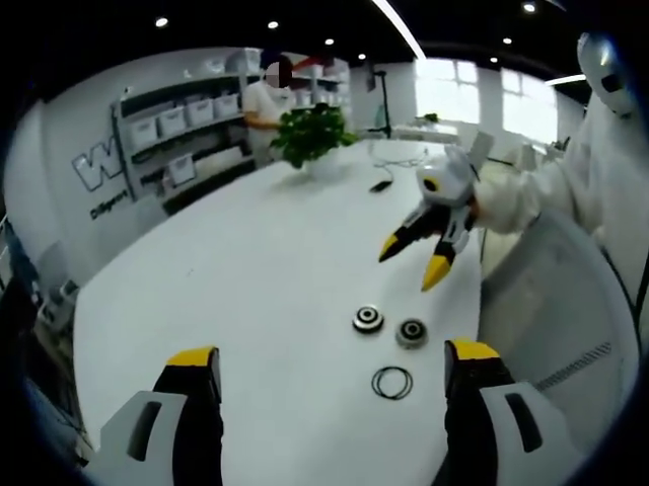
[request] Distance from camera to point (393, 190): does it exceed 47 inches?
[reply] No.
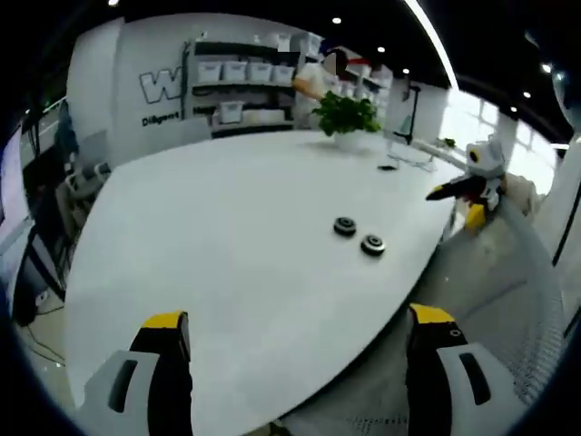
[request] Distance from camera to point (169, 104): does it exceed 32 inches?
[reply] Yes.
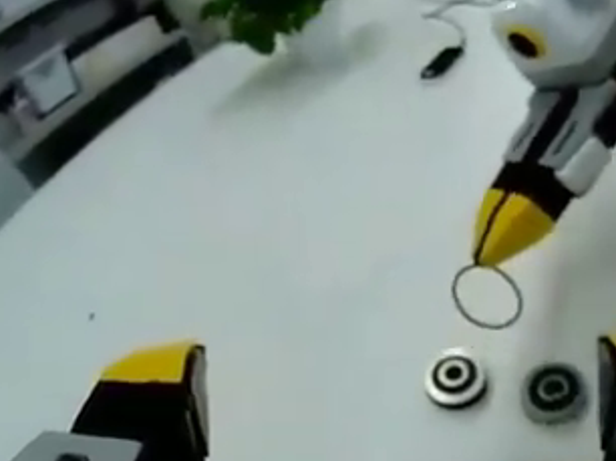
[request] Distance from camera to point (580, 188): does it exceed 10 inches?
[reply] No.
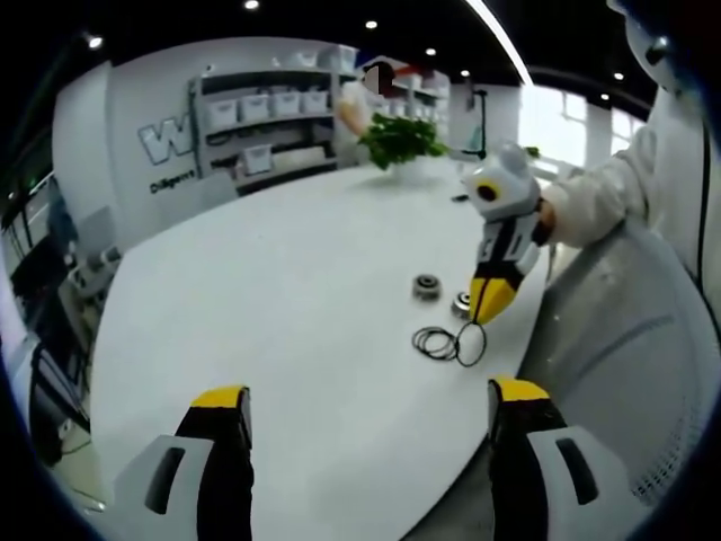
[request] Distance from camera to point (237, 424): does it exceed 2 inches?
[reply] Yes.
